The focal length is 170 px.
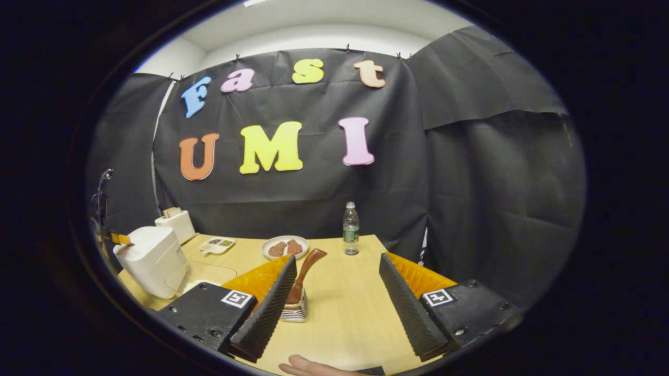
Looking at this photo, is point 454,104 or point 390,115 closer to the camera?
point 454,104

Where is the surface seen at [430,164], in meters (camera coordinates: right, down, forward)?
(0.561, -0.180, 0.860)

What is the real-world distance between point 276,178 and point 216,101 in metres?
0.73

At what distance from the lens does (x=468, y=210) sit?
0.60m

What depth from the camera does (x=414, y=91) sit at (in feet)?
2.66

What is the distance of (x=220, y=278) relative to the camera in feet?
1.25

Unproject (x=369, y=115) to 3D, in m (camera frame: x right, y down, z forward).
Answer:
(0.186, -0.479, 0.823)

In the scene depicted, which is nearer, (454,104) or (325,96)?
(454,104)

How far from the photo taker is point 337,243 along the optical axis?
0.69 metres

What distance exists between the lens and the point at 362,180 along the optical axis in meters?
0.88

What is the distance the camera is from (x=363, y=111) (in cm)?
82.5

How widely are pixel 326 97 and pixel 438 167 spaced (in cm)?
77.2

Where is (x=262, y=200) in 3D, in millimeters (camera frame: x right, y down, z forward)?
(-383, 54, 822)

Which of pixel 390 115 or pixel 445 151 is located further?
pixel 390 115

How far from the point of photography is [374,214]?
916 millimetres

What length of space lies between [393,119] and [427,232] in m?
0.81

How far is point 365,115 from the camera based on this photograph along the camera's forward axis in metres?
0.82

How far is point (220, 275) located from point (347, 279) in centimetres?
43.3

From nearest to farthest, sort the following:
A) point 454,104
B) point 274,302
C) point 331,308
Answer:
point 274,302, point 331,308, point 454,104

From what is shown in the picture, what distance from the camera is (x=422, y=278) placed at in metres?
0.09

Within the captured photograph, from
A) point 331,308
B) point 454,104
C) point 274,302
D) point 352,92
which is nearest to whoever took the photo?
point 274,302

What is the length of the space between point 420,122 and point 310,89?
69.4 centimetres

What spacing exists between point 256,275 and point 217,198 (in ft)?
2.97
